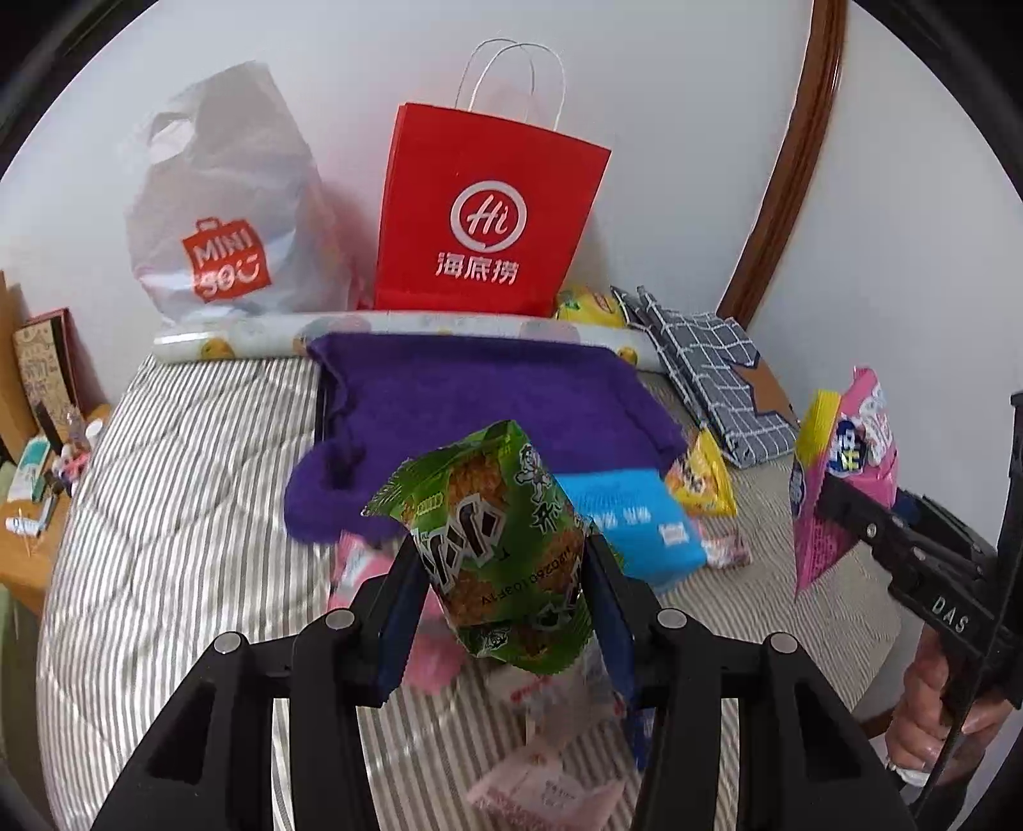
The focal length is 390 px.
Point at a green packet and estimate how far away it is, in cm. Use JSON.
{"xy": [499, 535], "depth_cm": 8.9}
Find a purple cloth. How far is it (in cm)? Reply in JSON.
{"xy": [403, 396], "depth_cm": 35.5}
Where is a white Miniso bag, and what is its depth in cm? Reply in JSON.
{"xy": [229, 220], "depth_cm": 25.2}
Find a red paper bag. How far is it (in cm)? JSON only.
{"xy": [488, 200], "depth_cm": 36.1}
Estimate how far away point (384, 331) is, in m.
0.371
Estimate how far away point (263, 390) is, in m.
0.324
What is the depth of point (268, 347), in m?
0.338
